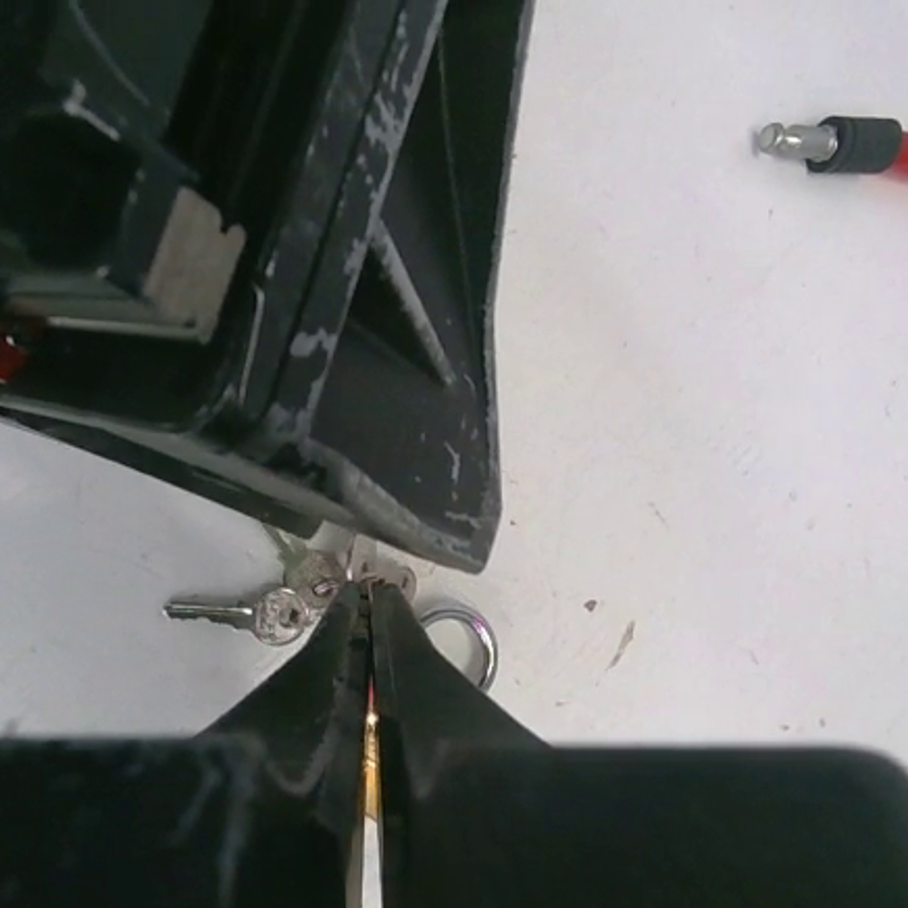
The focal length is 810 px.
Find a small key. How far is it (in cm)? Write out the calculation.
Pixel: (278, 615)
Edges: (169, 616), (309, 616)
Span in the image = 309 − 169 = 140 px
Real span ≈ 3.4 cm
Distance from the camera = focal length × real span ÷ span in the image = 810 × 3.4 ÷ 140 = 19.7 cm
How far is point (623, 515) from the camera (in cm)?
24.0
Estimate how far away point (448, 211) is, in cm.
10.5
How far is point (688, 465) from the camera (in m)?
0.25
